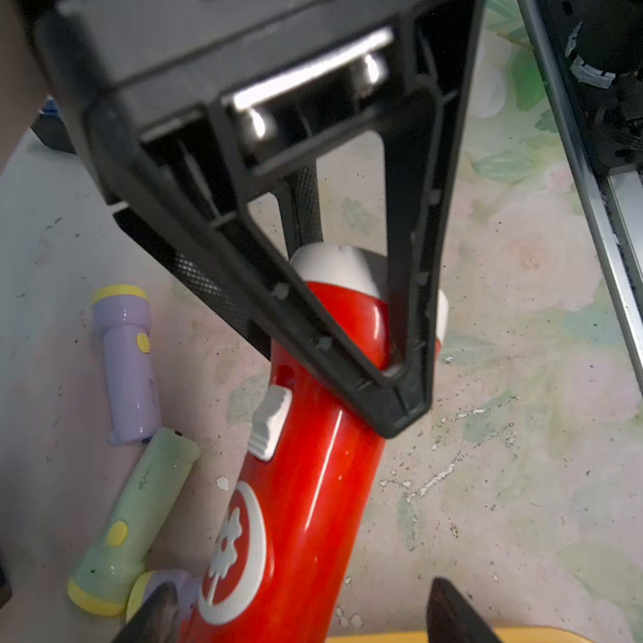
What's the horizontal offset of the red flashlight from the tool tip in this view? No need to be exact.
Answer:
The left-right offset of the red flashlight with respect to the end effector is 1cm to the left.
